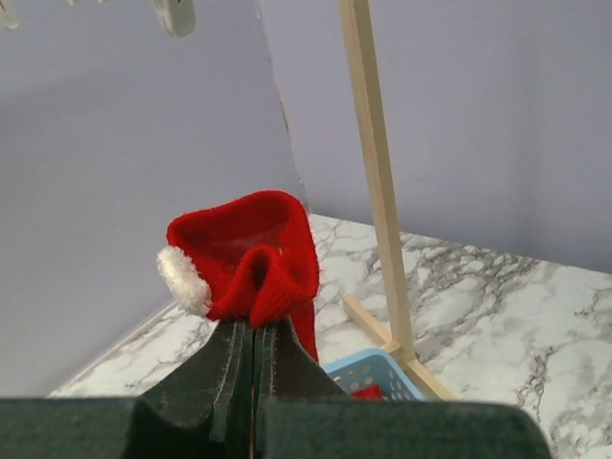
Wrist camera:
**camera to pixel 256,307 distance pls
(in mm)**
Roughly 123 mm

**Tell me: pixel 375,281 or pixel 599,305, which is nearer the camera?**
Pixel 599,305

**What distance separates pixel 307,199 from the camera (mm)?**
Roughly 968 mm

